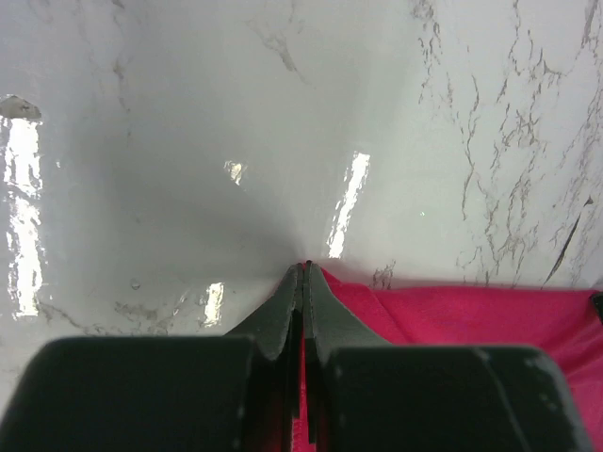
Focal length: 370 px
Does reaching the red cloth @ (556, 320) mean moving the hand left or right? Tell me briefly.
Measured against the claw, the red cloth @ (556, 320) lies right.
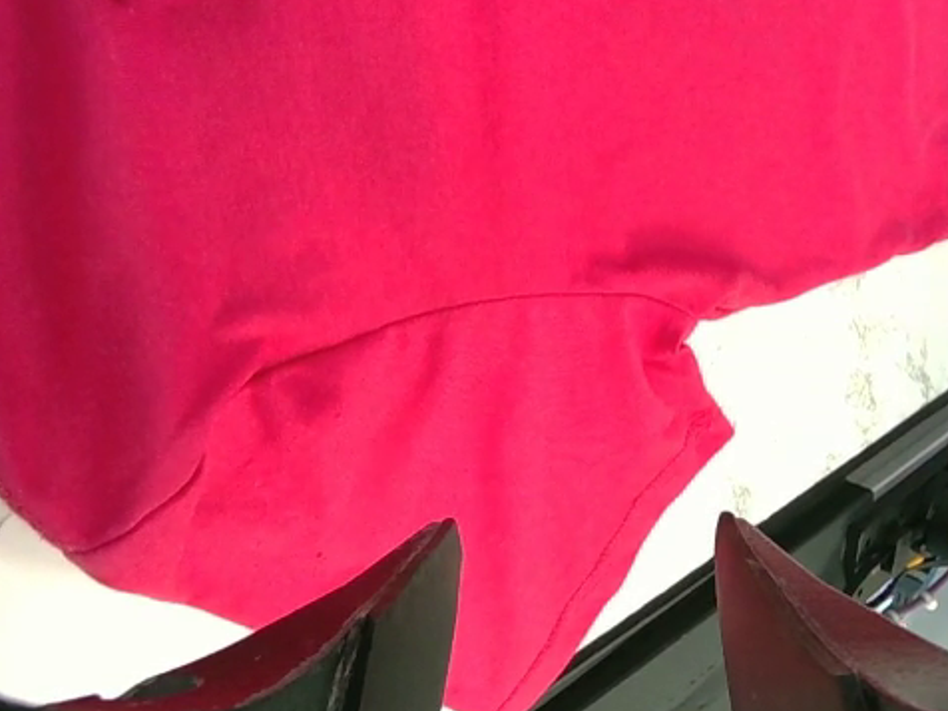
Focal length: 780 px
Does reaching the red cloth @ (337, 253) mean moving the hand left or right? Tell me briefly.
Measured against the claw, the red cloth @ (337, 253) lies left.
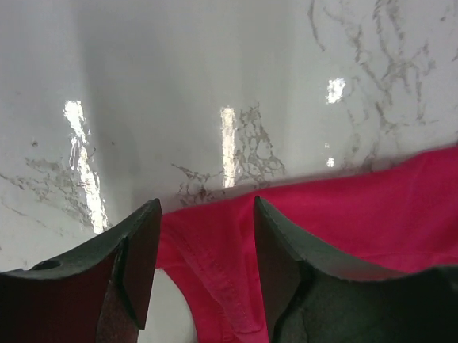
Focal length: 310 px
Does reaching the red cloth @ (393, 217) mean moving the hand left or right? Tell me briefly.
Measured against the claw, the red cloth @ (393, 217) lies right.
